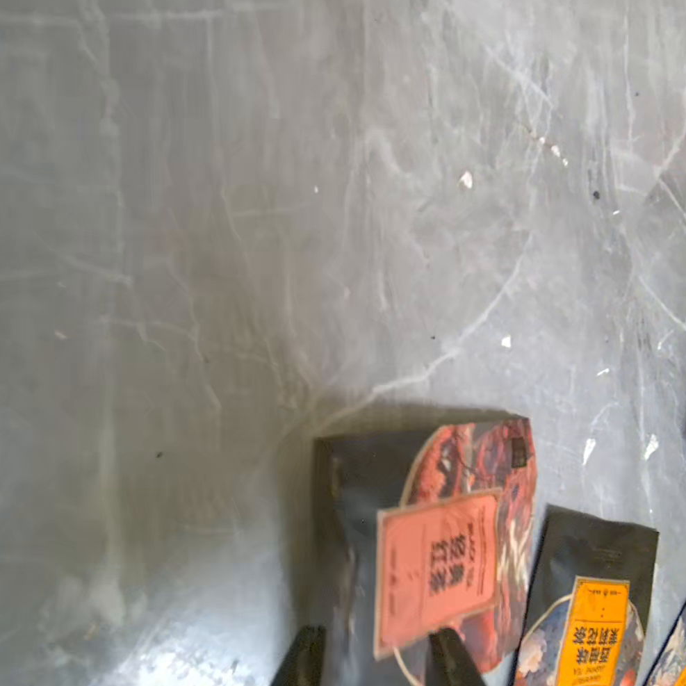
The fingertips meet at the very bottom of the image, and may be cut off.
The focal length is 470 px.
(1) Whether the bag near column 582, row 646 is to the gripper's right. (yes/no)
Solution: yes
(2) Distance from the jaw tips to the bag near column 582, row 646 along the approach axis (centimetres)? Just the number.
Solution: 6.0
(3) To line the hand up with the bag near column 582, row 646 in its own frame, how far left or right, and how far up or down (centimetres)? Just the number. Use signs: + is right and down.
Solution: 8.5, 8.2
